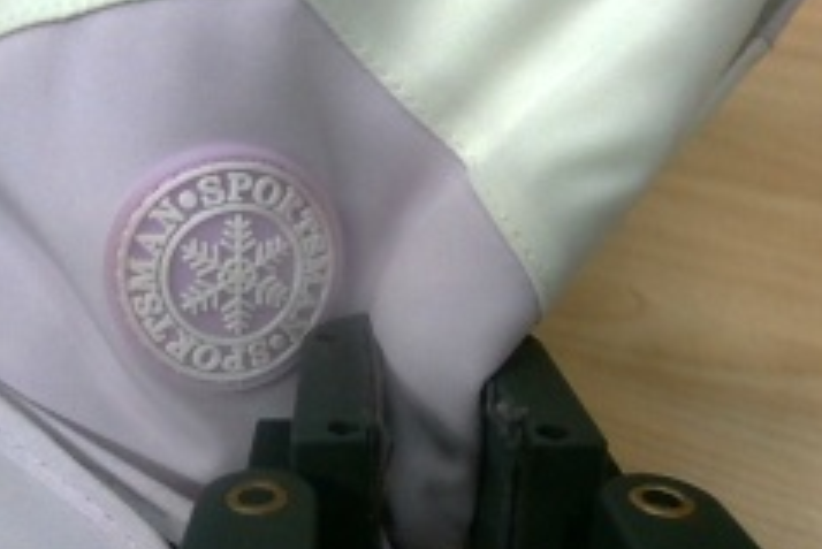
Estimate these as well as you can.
Is the round snowflake badge narrow enough to be grasped by fingers that can open only to 1cm? -> No
If the robot picked up the round snowflake badge, which way would it have to carry it in the image to reach the glove, down or up? -> Up
I need the glove at the round snowflake badge. Do I move it left or right in the picture? -> Left
